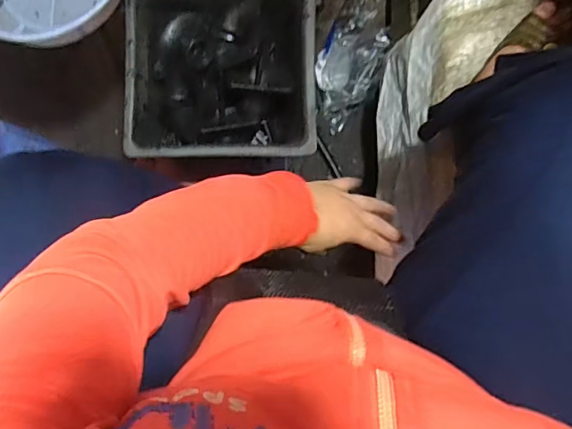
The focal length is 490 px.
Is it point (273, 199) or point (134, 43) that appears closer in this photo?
point (273, 199)

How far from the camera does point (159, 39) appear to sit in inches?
26.47

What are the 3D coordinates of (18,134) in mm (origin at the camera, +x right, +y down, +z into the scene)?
(-446, -135, 744)

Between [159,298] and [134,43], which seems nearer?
[159,298]

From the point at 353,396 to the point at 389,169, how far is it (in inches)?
29.53

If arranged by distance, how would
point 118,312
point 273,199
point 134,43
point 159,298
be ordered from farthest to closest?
1. point 134,43
2. point 273,199
3. point 159,298
4. point 118,312

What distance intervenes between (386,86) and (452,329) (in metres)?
0.67

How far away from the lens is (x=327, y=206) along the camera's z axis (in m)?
0.52

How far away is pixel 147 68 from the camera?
666 mm

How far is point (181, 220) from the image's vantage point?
378 millimetres

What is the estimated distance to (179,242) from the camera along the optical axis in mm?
363

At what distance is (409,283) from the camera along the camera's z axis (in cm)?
46.9

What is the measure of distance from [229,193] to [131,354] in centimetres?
18.6

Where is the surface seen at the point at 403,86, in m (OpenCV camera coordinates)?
(0.193, -0.227, 0.941)

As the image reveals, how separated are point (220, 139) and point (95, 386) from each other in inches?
21.08

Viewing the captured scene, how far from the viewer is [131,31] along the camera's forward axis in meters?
0.62

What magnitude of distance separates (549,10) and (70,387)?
831mm

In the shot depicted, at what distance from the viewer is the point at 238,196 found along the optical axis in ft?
1.41

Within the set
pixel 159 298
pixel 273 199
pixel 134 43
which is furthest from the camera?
pixel 134 43

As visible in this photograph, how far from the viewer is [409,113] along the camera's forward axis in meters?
0.91

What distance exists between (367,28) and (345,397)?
1118 millimetres

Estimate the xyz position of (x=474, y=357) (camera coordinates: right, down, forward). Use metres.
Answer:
(0.133, 0.106, 0.408)
